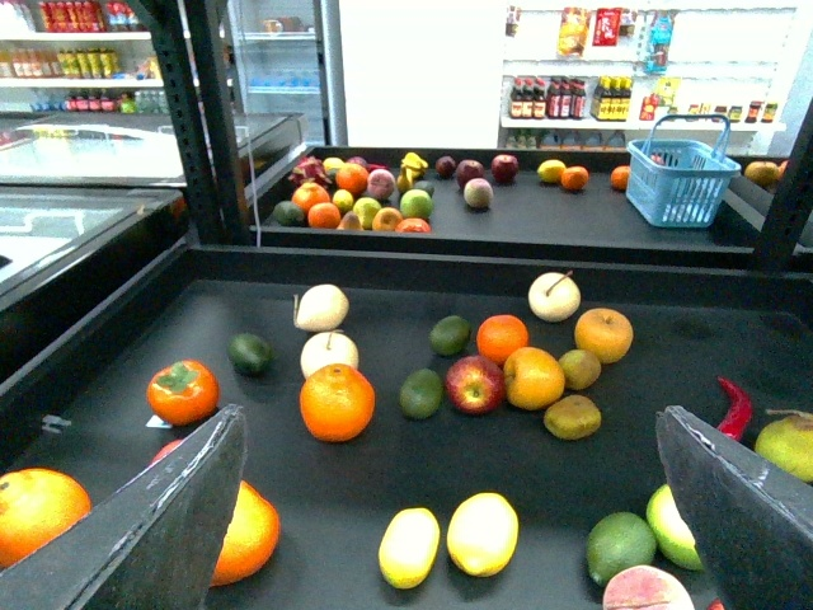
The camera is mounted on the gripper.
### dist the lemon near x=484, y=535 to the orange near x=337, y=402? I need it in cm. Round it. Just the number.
24

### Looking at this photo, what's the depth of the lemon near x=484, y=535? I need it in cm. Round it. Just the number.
50

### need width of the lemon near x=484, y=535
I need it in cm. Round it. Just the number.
7

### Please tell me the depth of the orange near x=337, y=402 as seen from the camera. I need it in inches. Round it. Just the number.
25

